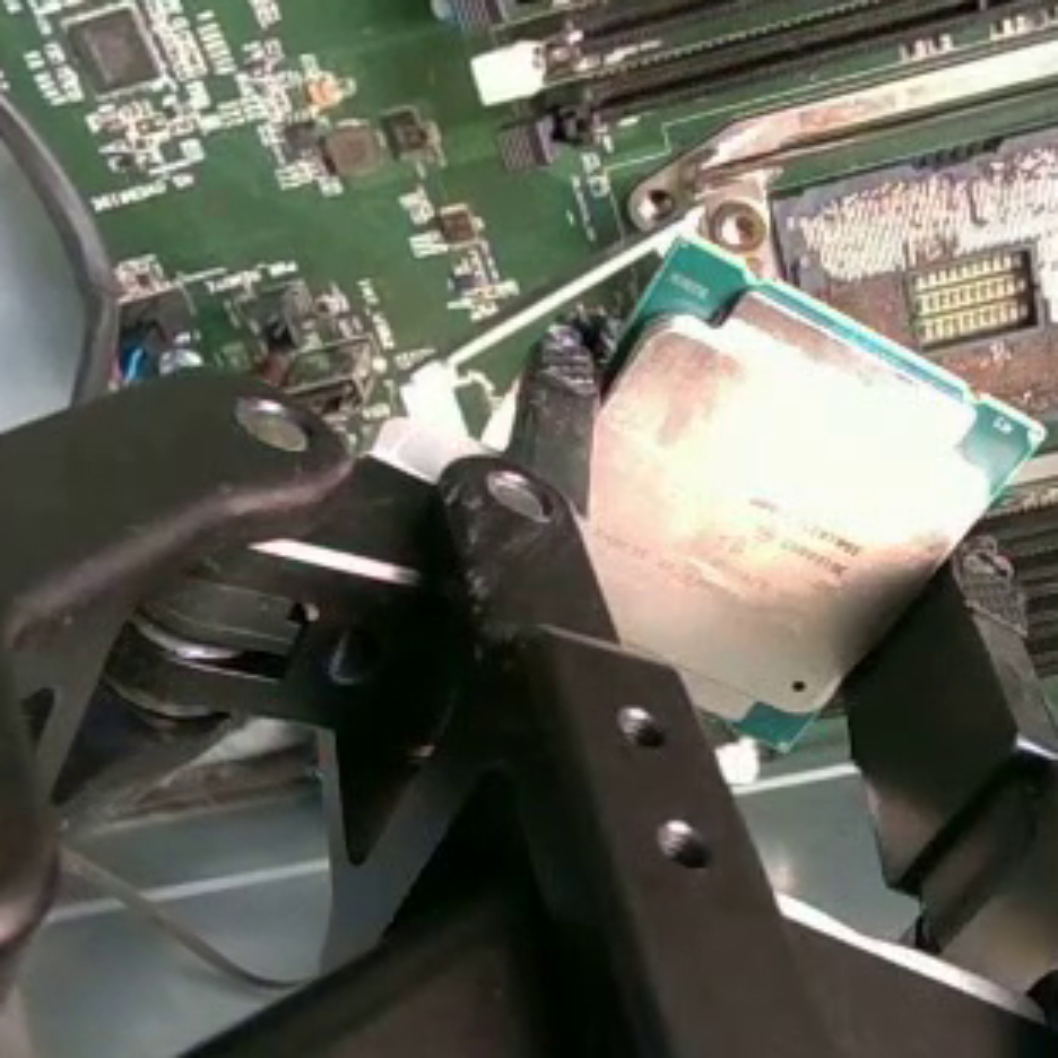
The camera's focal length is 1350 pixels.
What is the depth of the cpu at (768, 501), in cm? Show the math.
Actual span ≈ 4.2 cm
Edges: (597, 394), (916, 594)
Apparent span = √((916 − 597)² + (594 − 394)²) = 377 px
Depth = focal length × actual span ÷ apparent span = 1350 × 4.2 ÷ 377 = 15.0 cm
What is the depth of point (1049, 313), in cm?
22.4
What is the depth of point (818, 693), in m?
0.157
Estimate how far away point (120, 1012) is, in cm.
27.2
